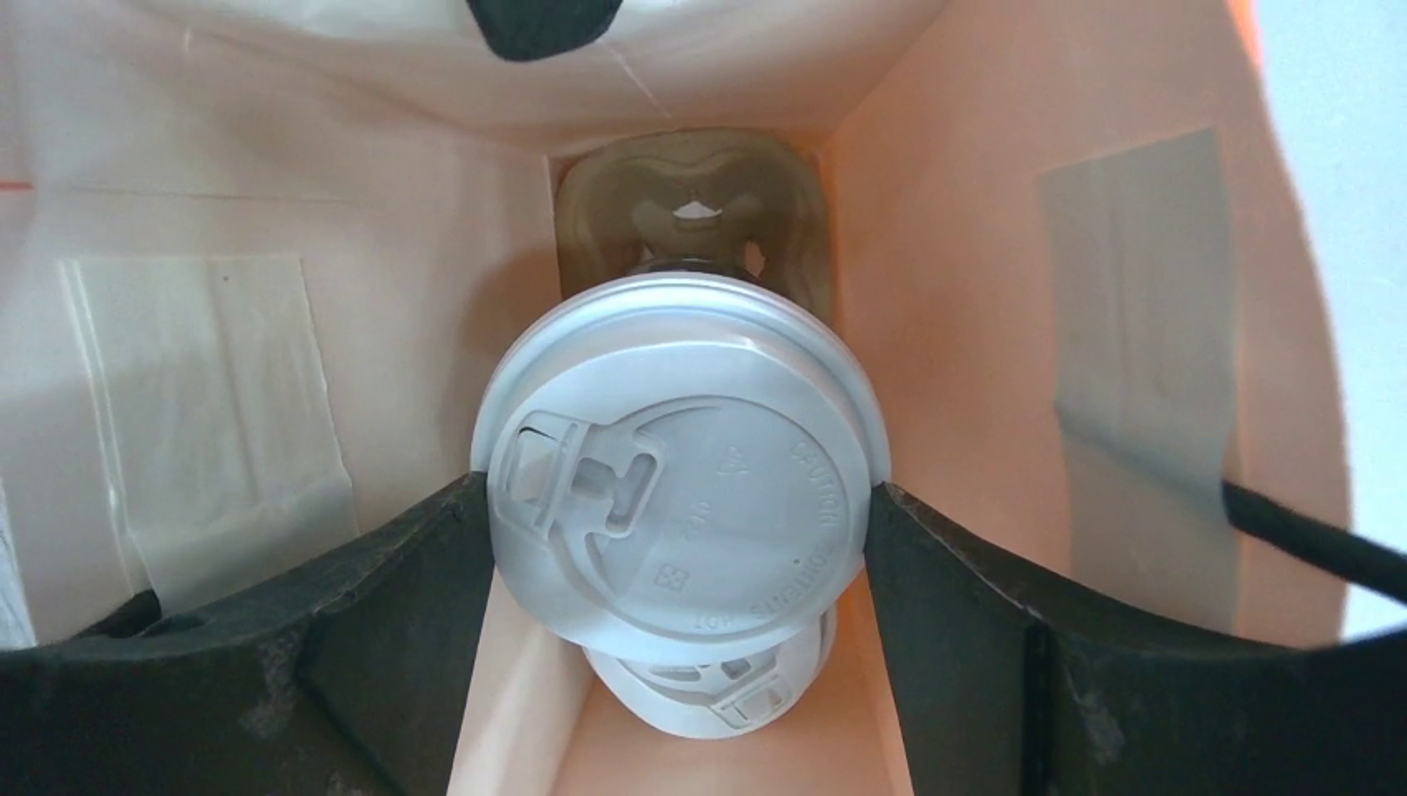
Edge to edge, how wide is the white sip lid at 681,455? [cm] 7.7 cm
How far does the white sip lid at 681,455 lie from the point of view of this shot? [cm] 13.8 cm
